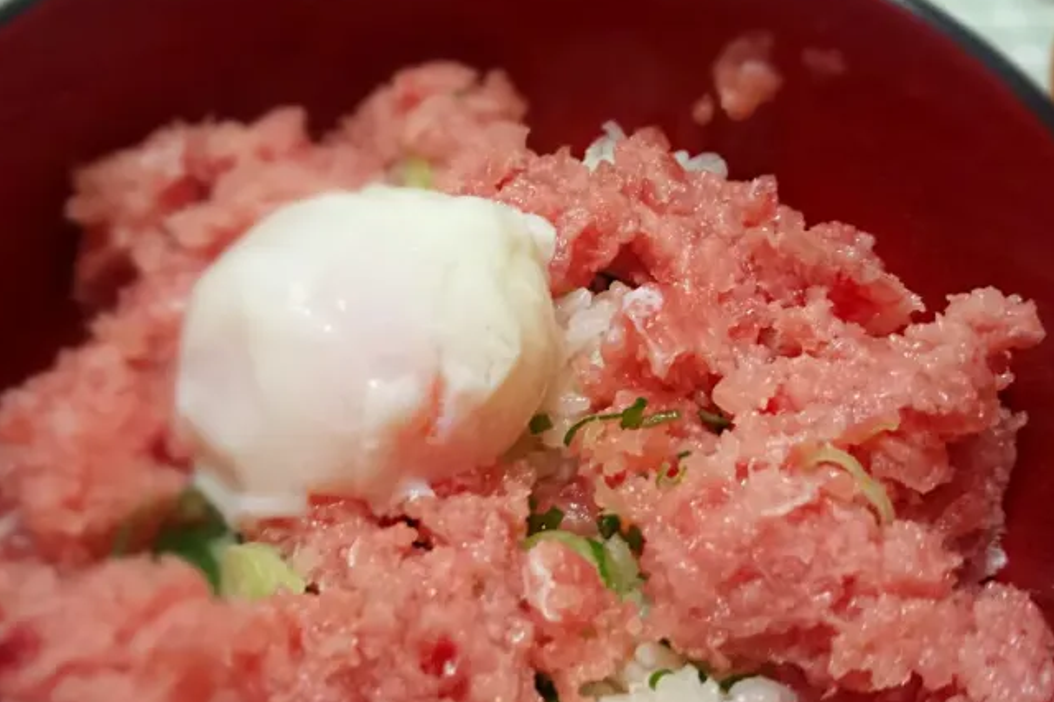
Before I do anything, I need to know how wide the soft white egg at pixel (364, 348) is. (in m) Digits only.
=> 0.038
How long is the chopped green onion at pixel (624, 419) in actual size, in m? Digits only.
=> 0.014
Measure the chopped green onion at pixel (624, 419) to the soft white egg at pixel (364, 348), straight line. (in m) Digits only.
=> 0.033
